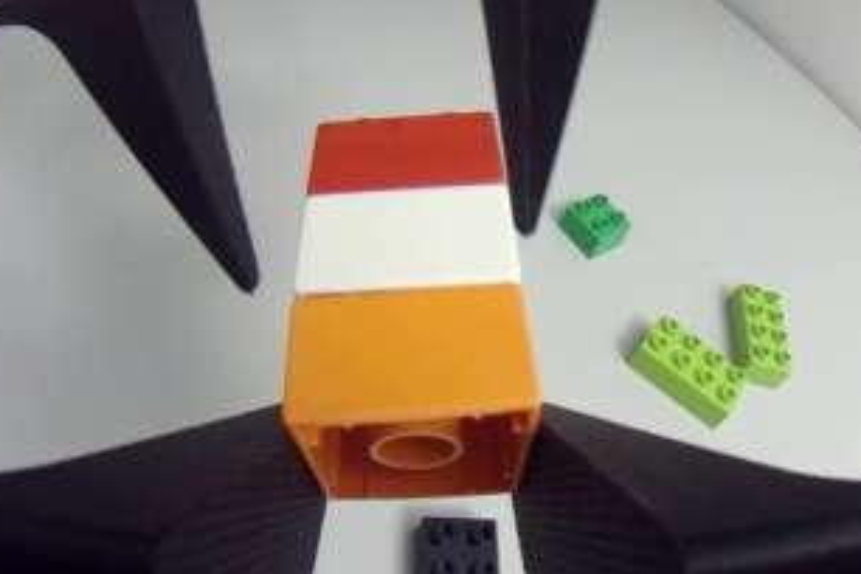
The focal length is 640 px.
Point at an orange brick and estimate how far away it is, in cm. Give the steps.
Position in the image: (412, 389)
Endpoints: (284, 401), (537, 386)
Size in pixels = √((537 - 284)² + (401 - 386)²) = 253 px
Physical size ≈ 3.0 cm
Distance = focal length × physical size / size in pixels = 640 × 3.0 / 253 = 7.6 cm
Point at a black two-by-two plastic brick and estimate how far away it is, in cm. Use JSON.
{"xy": [457, 541], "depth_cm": 23.7}
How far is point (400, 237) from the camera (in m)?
0.090
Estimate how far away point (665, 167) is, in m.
0.472
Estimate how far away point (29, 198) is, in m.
0.333
